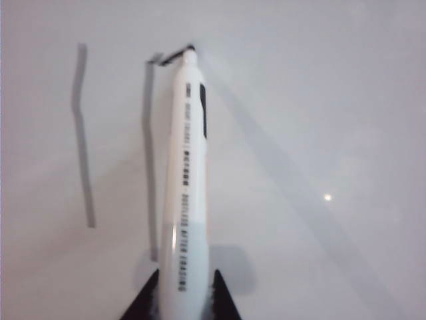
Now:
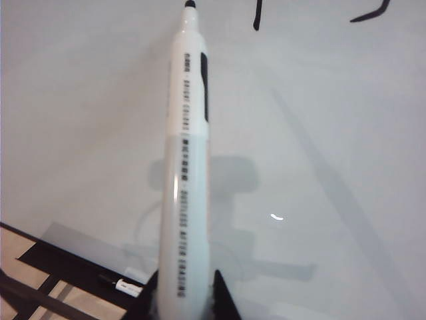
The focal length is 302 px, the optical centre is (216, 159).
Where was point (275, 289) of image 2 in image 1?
out of view
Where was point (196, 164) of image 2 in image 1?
moved
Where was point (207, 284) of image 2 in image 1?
on the gripper
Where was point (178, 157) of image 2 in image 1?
moved
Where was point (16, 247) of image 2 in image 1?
out of view
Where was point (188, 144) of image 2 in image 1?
moved
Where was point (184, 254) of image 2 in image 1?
moved
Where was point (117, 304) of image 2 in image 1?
out of view
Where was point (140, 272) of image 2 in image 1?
out of view
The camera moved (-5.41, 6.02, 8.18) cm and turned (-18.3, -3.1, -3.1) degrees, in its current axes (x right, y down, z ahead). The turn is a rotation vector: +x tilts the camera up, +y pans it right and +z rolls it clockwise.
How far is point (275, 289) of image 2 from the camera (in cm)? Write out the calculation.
Same point in image 1: out of view, so can't triangulate
Depth by eye ≈ 31.1 cm
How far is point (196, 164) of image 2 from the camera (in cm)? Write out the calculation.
Same point in image 1: it moved, so can't triangulate
Depth by eye ≈ 9.5 cm
